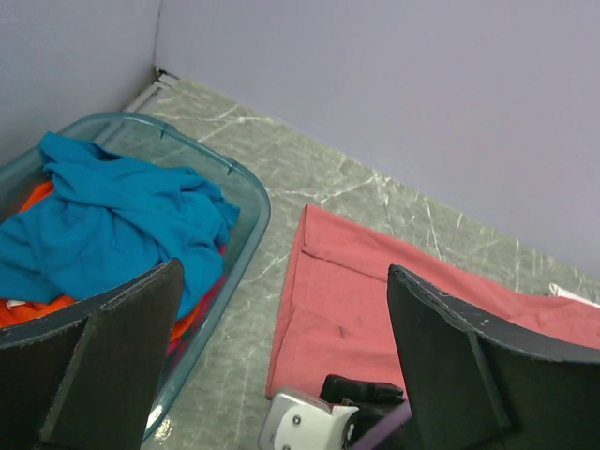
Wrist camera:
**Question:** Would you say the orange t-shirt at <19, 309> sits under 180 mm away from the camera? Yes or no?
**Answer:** no

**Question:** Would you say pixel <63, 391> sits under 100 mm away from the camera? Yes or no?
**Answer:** yes

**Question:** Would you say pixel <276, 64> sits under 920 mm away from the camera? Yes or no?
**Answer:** yes

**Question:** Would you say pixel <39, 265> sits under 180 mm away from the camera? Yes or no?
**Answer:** no

